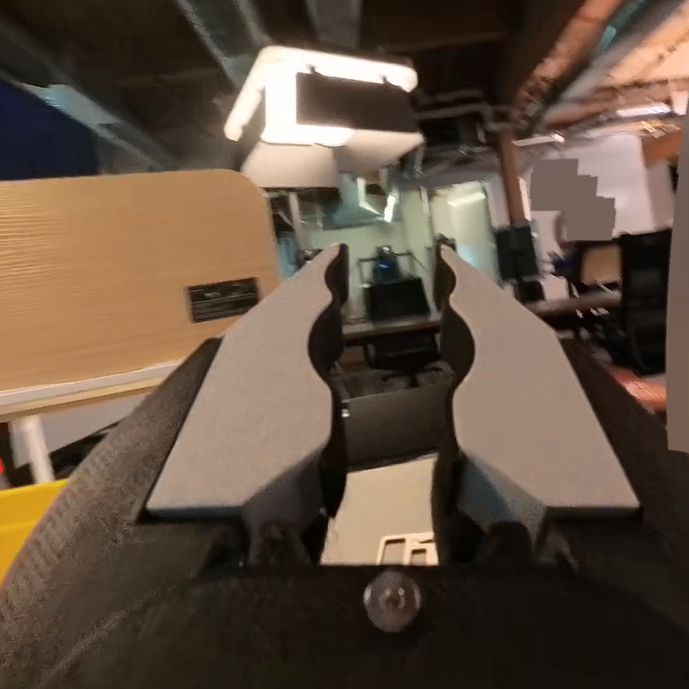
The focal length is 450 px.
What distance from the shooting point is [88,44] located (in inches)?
136.62

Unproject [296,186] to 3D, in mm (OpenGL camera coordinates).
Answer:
(-77, 289, -786)

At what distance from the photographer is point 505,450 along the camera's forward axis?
71 mm

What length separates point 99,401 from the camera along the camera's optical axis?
1.461 ft

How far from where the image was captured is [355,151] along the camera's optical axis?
2.506 ft

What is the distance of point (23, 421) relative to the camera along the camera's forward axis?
18.03 inches

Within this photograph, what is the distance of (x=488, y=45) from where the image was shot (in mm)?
4265

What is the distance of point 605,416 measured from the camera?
7.4 centimetres

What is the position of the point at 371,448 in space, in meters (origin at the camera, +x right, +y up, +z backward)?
(0.046, -0.140, -0.660)

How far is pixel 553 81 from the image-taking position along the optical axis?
4141 millimetres

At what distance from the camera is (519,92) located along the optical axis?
440.2 centimetres

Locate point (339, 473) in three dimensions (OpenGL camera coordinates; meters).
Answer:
(0.000, -0.021, -0.082)

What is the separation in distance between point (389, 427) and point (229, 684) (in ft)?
2.063

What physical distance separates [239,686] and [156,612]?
0.013 meters
